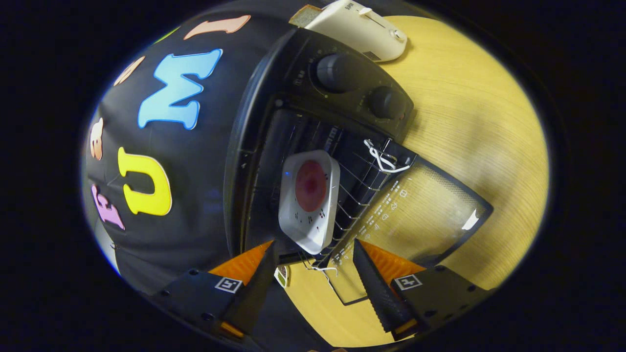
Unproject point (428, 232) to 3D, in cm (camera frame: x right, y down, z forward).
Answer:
(12.5, 7.0, 13.5)

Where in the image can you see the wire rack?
(354, 195)

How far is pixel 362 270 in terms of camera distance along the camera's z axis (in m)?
0.105

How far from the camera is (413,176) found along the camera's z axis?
0.168m

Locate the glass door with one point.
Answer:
(421, 215)

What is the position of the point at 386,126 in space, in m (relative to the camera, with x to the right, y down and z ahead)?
(0.074, -0.063, 0.148)

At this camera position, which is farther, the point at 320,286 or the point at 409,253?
the point at 320,286

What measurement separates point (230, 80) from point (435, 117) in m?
0.586

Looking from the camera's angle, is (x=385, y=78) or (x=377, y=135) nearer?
(x=385, y=78)

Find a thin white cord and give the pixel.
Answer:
(321, 269)

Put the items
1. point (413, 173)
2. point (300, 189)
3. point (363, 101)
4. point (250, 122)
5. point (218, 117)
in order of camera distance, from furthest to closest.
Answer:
1. point (218, 117)
2. point (300, 189)
3. point (413, 173)
4. point (363, 101)
5. point (250, 122)

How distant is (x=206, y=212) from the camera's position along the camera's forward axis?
0.487 m

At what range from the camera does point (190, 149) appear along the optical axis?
39.9cm

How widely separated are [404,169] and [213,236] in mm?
721

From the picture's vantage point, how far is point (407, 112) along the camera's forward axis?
0.154 m

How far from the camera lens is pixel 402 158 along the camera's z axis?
0.151 meters

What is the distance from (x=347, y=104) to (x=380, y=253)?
142 mm

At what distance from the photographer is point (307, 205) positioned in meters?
0.212

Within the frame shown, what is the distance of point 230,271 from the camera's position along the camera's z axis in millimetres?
78

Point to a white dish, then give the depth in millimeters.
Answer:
[309, 205], 209 millimeters

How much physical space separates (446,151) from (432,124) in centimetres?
4.5

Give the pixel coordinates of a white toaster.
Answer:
[364,30]

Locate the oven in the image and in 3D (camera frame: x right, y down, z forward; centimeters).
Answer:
(293, 98), at (-1.6, -6.2, 9.2)
